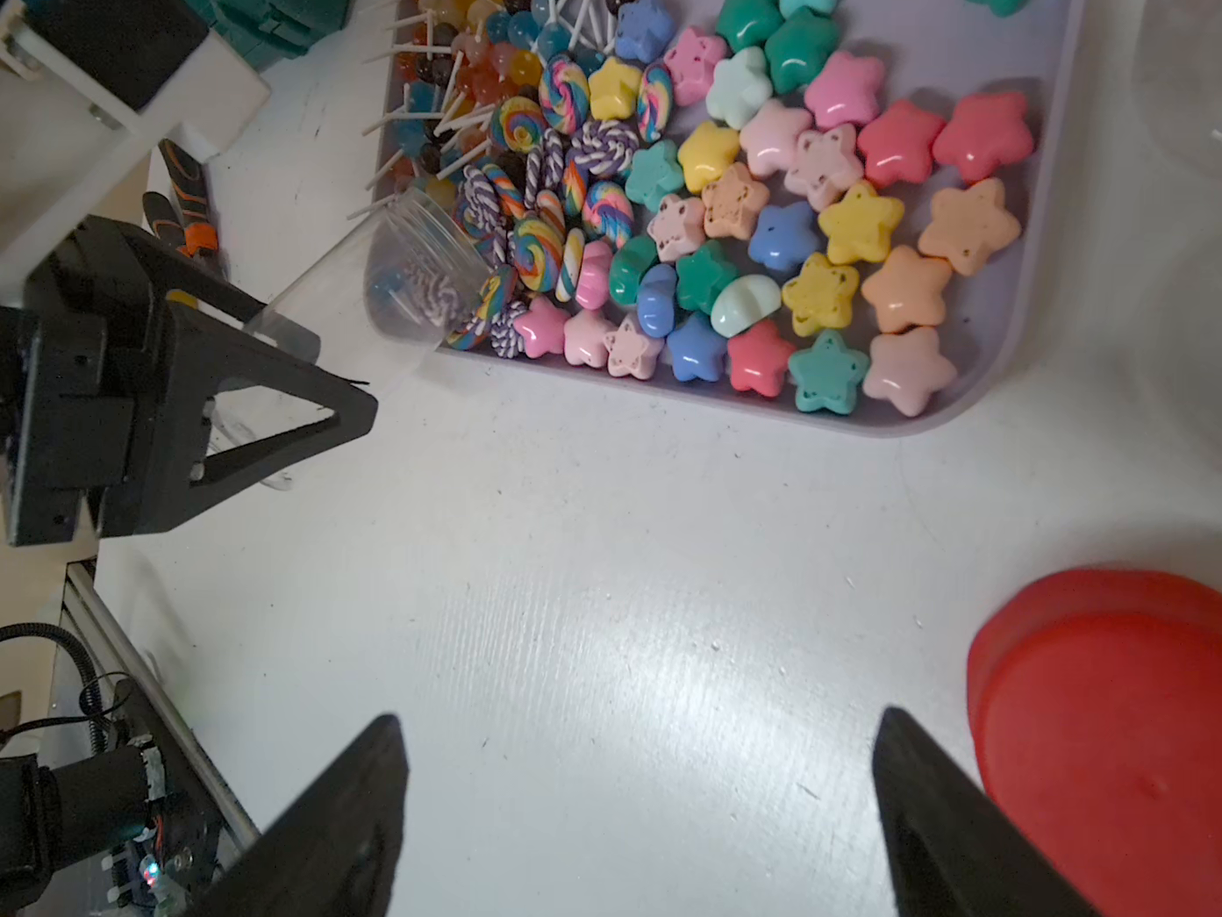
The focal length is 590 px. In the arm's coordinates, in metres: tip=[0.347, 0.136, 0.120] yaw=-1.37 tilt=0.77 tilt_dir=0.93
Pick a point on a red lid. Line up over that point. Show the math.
Red lid: pixel (1174, 755)
Spot straight below the gripper: (819, 611)
Offset right in the image ~ 0.079 m
Offset up in the image ~ -0.011 m
Image right, in the arm's axes = (cos(yaw), sin(yaw)) = (cos(-1.37), sin(-1.37)) = (0.199, -0.980)
Image up, in the arm's axes = (-sin(yaw), cos(yaw)) = (0.980, 0.199)
Move = offset right * image right + offset up * image up = 0.079 * (0.199, -0.980) + (-0.011) * (0.980, 0.199) = (0.005, -0.080) m
Target = tip + move = (0.347, 0.136) + (0.005, -0.080) = (0.352, 0.056) m
Distance to move = sqrt(0.005**2 + (-0.080)**2) = 0.080 m
Lined up before moving (within 0.02 m)? 0.080 >= 0.02, so no
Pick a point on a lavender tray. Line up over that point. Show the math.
Lavender tray: pixel (1046, 82)
Spot straight below the gripper: (819, 611)
Offset right in the image ~ 0.065 m
Offset up in the image ~ 0.141 m
Image right, in the arm's axes = (cos(yaw), sin(yaw)) = (cos(-1.37), sin(-1.37)) = (0.199, -0.980)
Image up, in the arm's axes = (-sin(yaw), cos(yaw)) = (0.980, 0.199)
Move = offset right * image right + offset up * image up = 0.065 * (0.199, -0.980) + 0.141 * (0.980, 0.199) = (0.151, -0.036) m
Target = tip + move = (0.347, 0.136) + (0.151, -0.036) = (0.498, 0.100) m
Distance to move = sqrt(0.151**2 + (-0.036)**2) = 0.155 m
Lined up before moving (within 0.02 m)? 0.155 >= 0.02, so no
